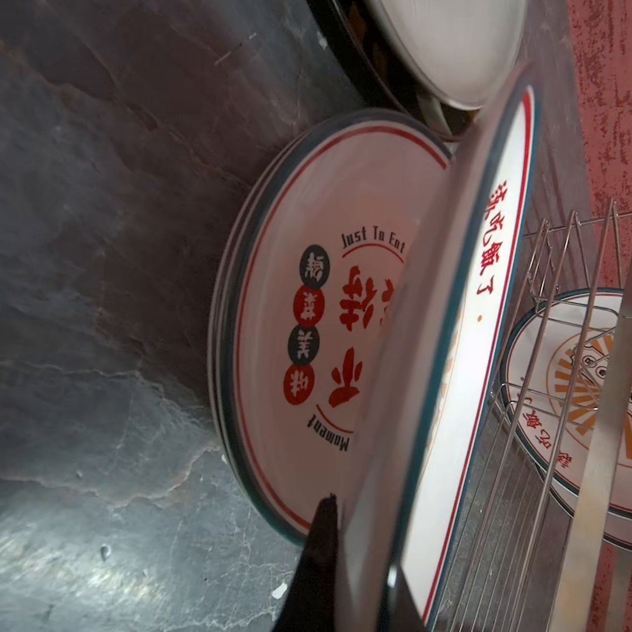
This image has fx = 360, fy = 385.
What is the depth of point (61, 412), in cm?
11.0
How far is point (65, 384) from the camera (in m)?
0.11
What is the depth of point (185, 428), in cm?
13.7
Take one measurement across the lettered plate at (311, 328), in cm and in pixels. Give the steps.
Real size ≈ 15.1 cm
Edges: (247, 492), (372, 111)
Size in the image = √((372 - 247)² + (492 - 111)²) = 401 px
